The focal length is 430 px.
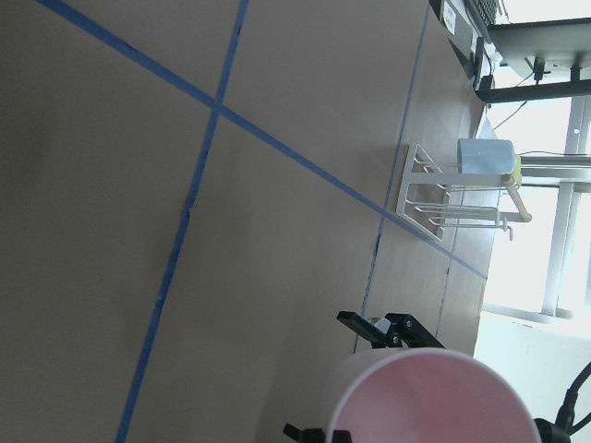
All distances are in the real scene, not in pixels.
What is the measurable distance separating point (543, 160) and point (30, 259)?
1415 millimetres

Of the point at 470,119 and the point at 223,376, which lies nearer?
the point at 223,376

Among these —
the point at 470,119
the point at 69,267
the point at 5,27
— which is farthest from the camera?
the point at 470,119

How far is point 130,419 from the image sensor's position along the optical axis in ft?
1.205

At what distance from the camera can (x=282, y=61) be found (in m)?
0.476

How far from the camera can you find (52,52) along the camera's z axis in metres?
0.290

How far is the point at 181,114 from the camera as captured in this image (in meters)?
0.377

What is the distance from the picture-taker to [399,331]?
36.0cm

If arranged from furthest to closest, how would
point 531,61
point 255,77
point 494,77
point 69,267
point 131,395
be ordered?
point 494,77, point 531,61, point 255,77, point 131,395, point 69,267

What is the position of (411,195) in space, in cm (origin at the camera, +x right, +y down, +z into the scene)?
(21.4, -5.3, 79.6)

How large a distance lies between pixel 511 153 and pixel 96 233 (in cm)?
63.7

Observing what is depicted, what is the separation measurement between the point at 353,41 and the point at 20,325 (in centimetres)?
50.9

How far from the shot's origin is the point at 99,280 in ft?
1.093

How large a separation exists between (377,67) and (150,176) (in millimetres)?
426

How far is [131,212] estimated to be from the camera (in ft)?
1.144

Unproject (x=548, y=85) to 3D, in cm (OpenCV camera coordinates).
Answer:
(67.0, -36.8, 113.4)

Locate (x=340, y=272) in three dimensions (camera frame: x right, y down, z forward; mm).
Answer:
(64, 71, 624)

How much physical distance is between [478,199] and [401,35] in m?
0.631

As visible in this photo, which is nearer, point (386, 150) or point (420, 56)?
point (386, 150)

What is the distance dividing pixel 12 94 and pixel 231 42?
0.206 metres

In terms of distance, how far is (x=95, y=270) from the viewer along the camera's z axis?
330 millimetres

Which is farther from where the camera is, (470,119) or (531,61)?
(531,61)

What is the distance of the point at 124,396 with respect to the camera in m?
0.360
